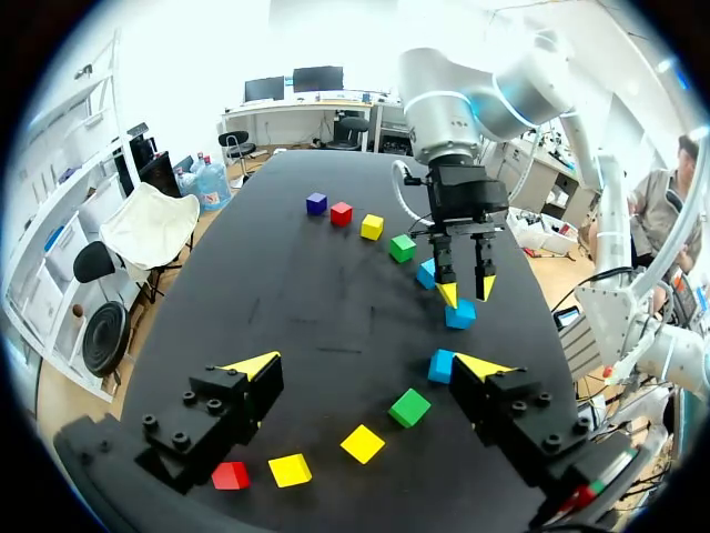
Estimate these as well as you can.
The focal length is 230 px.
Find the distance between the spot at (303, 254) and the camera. 378 millimeters.
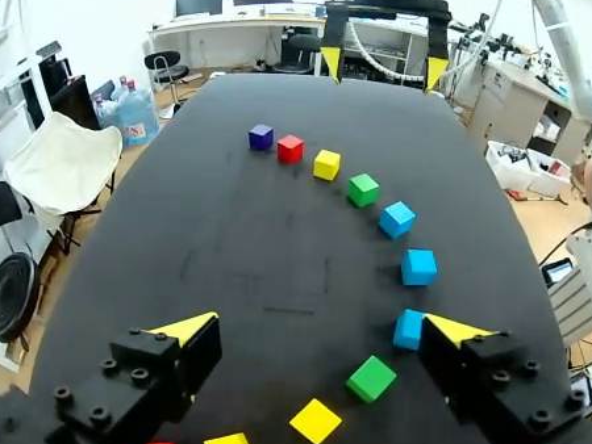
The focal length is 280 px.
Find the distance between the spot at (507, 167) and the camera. 1421 millimeters.
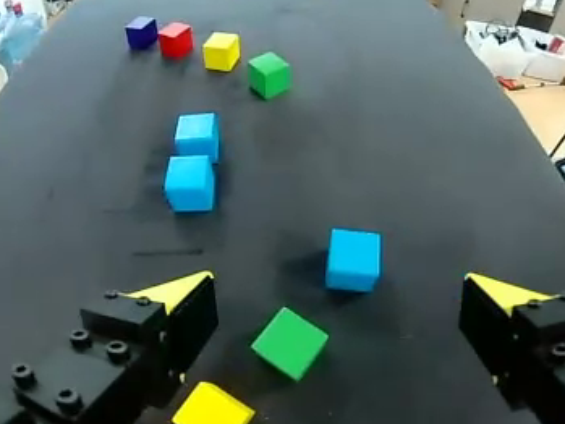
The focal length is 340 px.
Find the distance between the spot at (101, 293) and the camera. 217 millimeters.
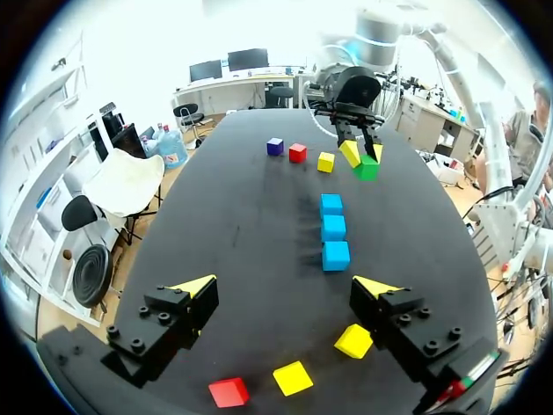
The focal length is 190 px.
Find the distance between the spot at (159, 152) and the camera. 1656 millimeters.
